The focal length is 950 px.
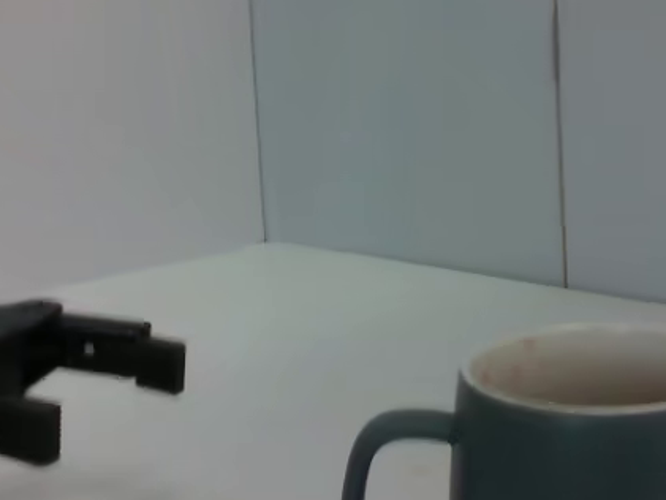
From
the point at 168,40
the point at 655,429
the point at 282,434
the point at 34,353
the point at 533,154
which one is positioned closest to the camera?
the point at 655,429

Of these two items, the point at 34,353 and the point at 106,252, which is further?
the point at 106,252

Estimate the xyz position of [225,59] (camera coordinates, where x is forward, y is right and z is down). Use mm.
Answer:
(952, -108, -191)

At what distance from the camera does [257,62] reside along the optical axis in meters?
0.97

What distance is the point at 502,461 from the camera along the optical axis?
10.60 inches

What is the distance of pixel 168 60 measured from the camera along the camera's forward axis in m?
0.91

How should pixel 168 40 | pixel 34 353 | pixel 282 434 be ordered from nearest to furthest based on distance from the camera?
pixel 34 353, pixel 282 434, pixel 168 40

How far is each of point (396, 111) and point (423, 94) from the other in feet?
0.12

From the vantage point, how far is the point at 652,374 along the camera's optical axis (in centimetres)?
29.5

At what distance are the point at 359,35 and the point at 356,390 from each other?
41.0 cm

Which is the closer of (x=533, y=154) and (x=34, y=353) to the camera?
(x=34, y=353)

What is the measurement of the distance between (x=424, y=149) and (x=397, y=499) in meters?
0.46

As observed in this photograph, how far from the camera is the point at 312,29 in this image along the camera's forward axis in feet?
2.94

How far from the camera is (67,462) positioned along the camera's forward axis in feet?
1.56

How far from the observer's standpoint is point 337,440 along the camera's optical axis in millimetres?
473

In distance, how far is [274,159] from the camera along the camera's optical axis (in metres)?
0.98

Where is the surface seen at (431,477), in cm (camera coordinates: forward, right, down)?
(42.4, 4.3, 9.9)

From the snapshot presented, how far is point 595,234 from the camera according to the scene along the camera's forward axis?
2.322ft

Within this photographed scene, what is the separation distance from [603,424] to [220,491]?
0.22 metres

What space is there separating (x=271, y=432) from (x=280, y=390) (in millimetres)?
65

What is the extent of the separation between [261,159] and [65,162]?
213 mm

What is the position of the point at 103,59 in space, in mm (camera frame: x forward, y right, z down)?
(873, -208, -174)

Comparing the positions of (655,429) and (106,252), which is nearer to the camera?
(655,429)
